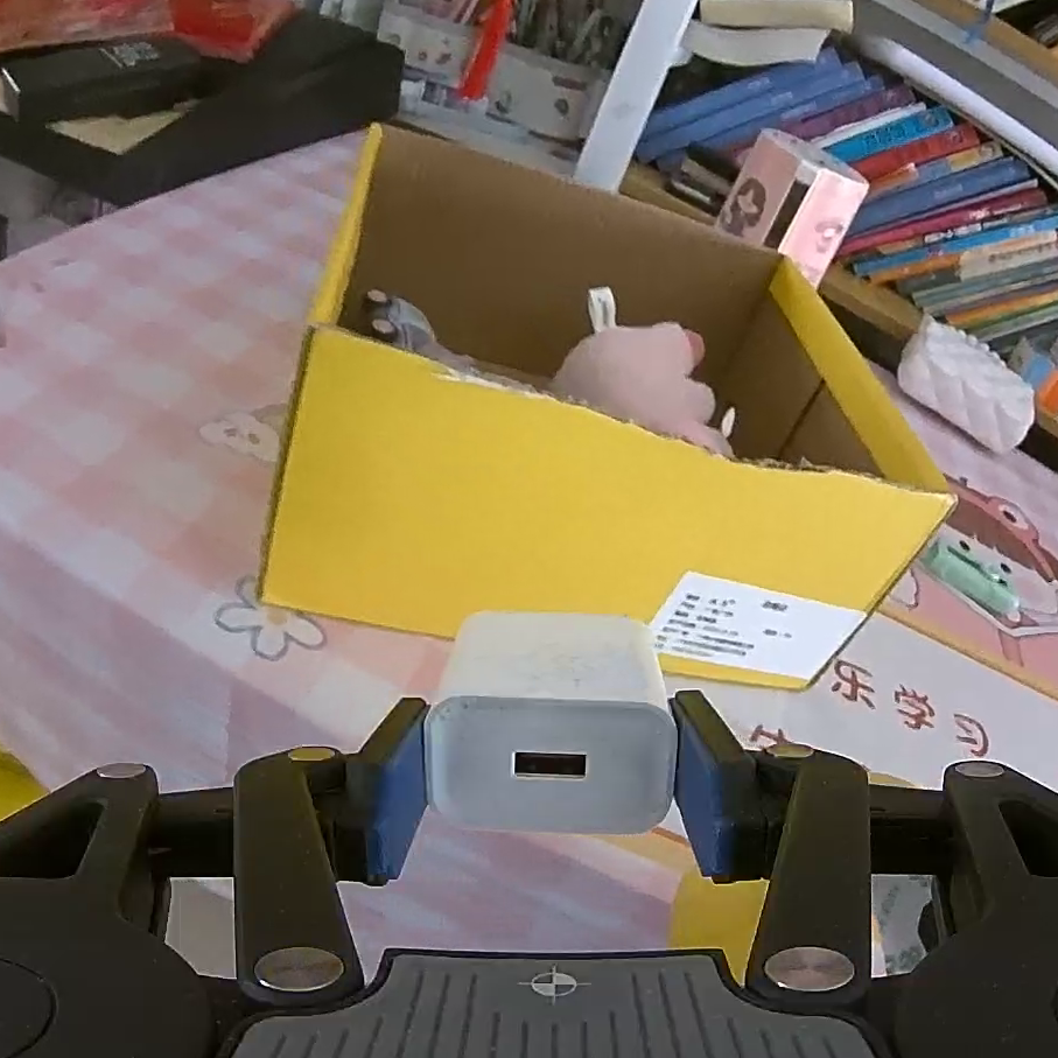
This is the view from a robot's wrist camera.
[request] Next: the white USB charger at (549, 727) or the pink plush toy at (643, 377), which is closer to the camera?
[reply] white USB charger
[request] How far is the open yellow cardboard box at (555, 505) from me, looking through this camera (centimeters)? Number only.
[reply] 28
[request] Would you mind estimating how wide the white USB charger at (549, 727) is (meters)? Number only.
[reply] 0.04
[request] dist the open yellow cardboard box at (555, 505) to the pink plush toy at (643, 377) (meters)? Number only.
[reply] 0.13
